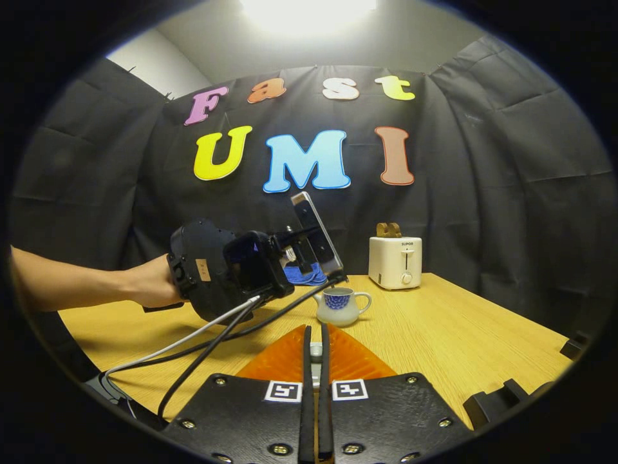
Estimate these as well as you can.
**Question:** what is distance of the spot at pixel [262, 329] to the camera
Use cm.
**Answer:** 30.7

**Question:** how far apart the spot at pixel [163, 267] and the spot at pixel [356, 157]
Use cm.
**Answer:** 78.6

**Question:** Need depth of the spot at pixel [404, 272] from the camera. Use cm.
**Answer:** 50.9

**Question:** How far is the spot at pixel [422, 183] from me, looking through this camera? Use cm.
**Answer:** 73.5

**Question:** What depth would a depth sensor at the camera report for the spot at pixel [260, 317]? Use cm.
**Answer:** 36.5

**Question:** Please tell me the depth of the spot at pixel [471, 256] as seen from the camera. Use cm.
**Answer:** 61.3

